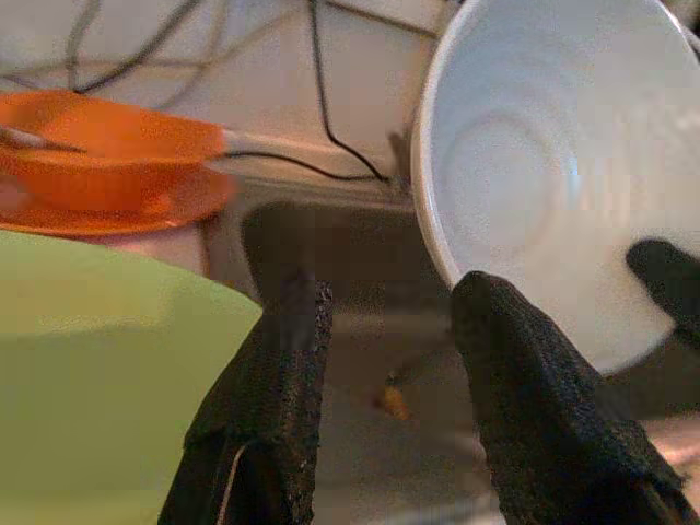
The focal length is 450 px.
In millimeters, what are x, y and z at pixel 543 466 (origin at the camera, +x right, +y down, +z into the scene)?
(26, 28, 61)

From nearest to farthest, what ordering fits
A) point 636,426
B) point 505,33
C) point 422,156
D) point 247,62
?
1. point 636,426
2. point 422,156
3. point 505,33
4. point 247,62

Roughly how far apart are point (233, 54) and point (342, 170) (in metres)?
0.188

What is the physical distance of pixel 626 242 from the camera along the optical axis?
0.200 meters

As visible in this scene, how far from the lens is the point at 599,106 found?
8.03 inches

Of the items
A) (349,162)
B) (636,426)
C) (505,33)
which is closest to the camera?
(636,426)

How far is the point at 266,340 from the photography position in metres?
0.074

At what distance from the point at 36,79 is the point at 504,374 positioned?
0.517 m

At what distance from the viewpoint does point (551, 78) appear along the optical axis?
0.195 metres

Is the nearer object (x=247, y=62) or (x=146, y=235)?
(x=146, y=235)

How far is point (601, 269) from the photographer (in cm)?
19.5

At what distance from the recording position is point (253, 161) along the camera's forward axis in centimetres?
54.1

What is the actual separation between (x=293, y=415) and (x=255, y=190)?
43.2cm

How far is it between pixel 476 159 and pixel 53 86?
0.436 metres

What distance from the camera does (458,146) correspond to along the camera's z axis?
0.597 feet

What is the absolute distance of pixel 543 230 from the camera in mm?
197

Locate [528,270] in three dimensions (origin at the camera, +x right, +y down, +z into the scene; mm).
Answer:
(74, 3, 190)

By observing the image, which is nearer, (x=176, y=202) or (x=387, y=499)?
(x=387, y=499)

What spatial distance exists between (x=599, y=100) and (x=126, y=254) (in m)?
0.271

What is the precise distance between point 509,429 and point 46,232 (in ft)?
0.990

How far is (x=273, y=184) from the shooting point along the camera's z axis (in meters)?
0.499

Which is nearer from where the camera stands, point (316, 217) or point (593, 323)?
point (593, 323)

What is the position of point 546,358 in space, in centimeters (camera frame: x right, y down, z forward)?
(2.9, 1.5, 6.8)
